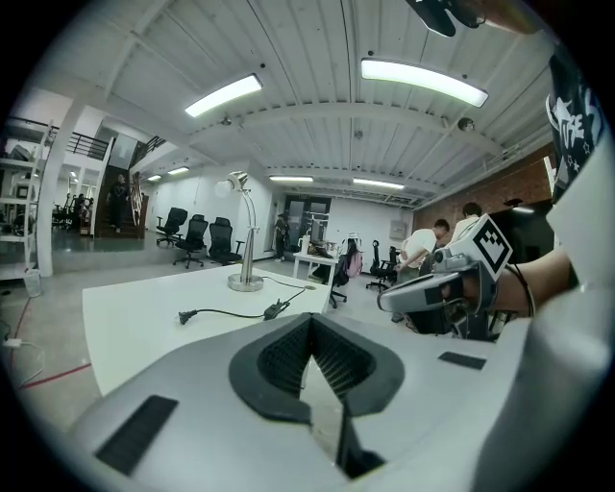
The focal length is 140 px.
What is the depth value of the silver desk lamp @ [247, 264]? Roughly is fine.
55 cm

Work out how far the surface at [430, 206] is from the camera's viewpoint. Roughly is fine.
356 cm

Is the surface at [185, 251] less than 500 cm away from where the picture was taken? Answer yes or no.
Yes

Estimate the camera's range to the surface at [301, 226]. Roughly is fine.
502 cm

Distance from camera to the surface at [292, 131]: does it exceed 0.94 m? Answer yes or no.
Yes

